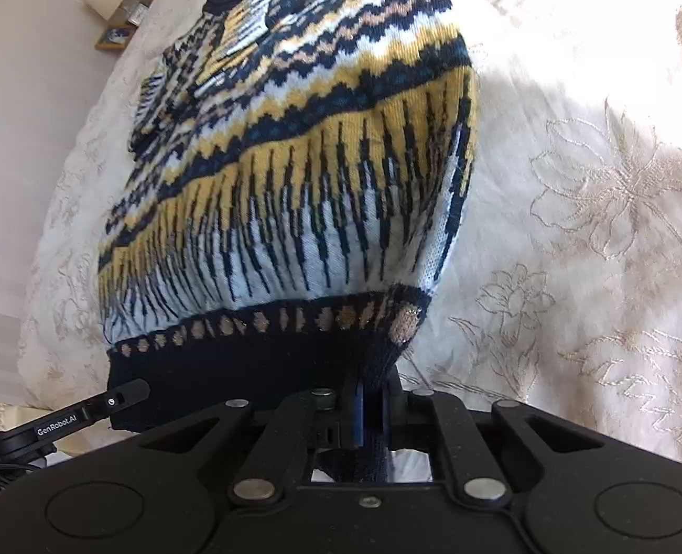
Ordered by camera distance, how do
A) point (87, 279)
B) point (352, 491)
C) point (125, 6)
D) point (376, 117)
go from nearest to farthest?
point (352, 491) < point (376, 117) < point (87, 279) < point (125, 6)

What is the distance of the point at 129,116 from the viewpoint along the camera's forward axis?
49.9 cm

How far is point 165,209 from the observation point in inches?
10.13

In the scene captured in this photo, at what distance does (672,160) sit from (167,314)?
309mm

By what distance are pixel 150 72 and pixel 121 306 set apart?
16.38 inches

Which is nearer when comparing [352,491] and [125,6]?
[352,491]

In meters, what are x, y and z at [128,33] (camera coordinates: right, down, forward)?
(-1.093, -1.213, 1.450)

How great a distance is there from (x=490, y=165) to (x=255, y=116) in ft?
0.46

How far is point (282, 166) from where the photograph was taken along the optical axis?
19.3 centimetres

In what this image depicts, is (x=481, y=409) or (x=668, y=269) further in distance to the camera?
(x=481, y=409)

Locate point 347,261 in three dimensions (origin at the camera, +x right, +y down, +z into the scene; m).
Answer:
(0.003, -0.007, 0.177)

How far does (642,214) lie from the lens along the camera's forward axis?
0.11 metres

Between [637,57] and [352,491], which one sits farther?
[637,57]

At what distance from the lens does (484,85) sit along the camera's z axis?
0.457 feet

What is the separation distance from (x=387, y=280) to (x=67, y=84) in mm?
1958

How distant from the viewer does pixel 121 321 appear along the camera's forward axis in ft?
0.98

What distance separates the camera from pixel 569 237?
13.3cm

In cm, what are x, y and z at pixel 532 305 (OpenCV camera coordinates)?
(7.5, 1.1, 14.0)

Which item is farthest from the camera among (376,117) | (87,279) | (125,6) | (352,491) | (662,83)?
(125,6)

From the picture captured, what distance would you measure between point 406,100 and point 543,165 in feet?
0.21

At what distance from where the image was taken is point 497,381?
14.4cm

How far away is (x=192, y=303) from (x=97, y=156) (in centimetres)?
49.3

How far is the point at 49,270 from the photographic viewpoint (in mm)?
511
